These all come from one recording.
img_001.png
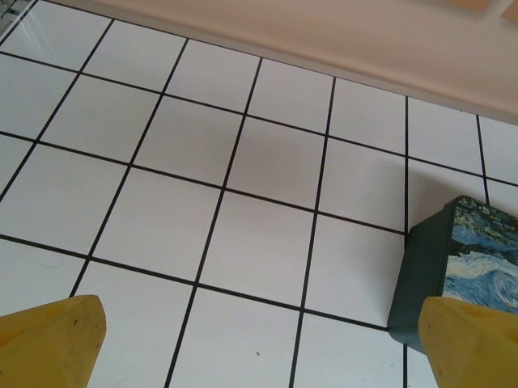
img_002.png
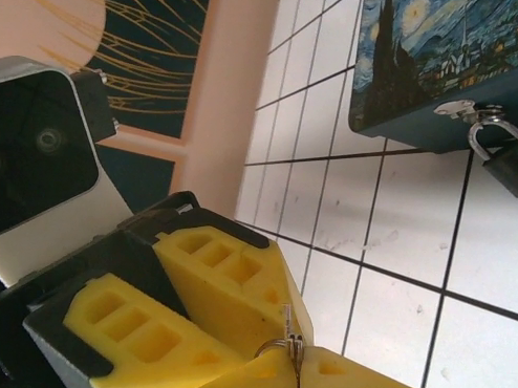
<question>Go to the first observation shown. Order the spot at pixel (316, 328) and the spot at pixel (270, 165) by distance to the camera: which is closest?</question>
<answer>The spot at pixel (316, 328).</answer>
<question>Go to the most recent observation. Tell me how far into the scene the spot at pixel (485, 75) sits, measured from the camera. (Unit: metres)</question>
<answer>0.18 meters.</answer>
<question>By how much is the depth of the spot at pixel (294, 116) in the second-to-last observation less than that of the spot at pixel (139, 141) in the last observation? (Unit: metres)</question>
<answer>0.37 meters.</answer>
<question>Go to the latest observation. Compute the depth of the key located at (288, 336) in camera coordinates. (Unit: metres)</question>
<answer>0.10 meters.</answer>
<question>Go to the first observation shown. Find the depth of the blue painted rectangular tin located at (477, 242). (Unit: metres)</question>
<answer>0.26 meters.</answer>
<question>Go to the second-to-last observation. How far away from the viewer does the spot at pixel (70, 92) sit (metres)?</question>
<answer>0.36 meters.</answer>
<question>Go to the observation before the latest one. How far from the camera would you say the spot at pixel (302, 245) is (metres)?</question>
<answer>0.32 meters.</answer>
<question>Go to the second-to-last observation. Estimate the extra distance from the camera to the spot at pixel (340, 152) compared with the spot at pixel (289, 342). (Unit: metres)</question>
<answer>0.09 meters.</answer>
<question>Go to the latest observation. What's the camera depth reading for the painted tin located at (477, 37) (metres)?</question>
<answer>0.19 meters.</answer>
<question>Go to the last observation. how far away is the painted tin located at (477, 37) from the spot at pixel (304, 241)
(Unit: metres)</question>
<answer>0.32 meters.</answer>
